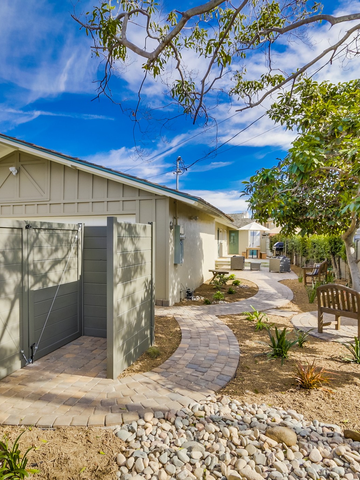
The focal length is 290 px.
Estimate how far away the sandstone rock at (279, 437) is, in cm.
254.7
